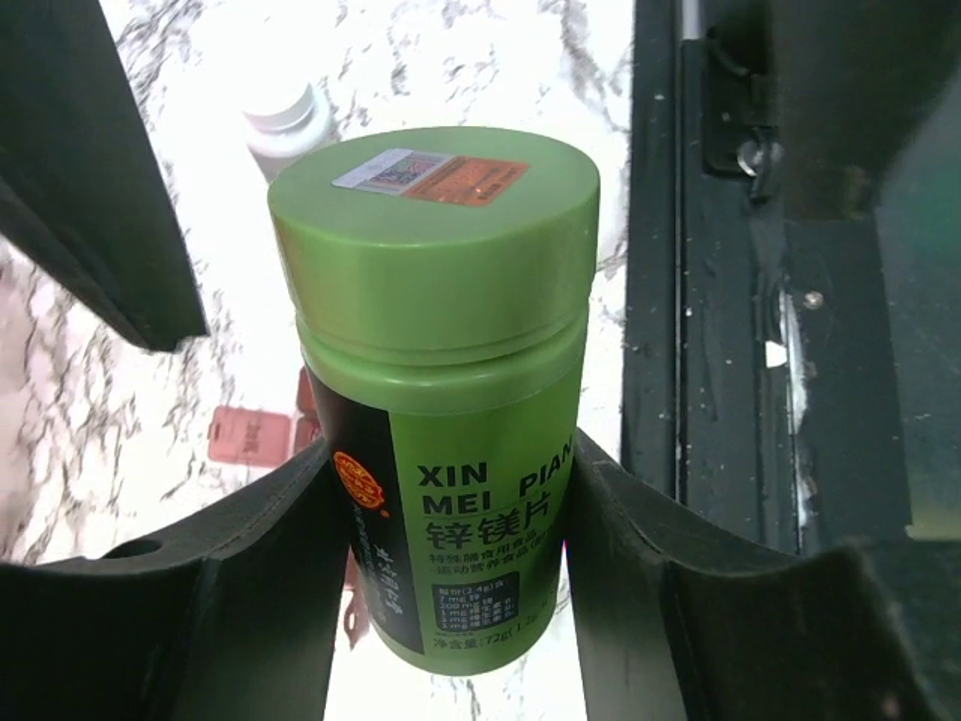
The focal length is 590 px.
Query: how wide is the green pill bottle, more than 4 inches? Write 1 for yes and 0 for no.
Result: 0
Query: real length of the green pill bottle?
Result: 4.3 inches
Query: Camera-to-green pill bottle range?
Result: 2.7 inches
